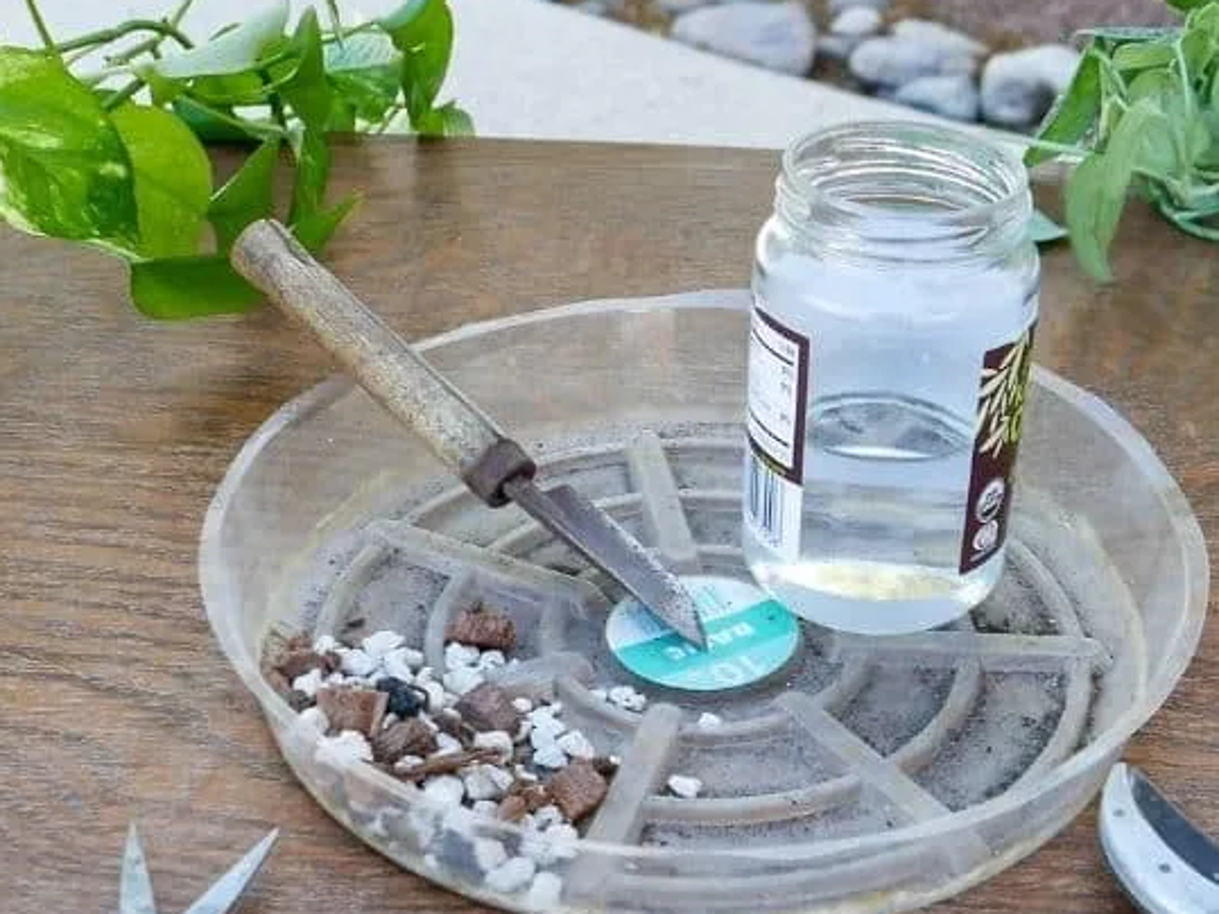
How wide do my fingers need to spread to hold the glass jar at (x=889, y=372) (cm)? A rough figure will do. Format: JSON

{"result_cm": 7}

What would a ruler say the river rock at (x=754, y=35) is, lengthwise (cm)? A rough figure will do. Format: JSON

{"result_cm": 10}

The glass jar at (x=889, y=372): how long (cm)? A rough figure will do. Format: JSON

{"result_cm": 14}

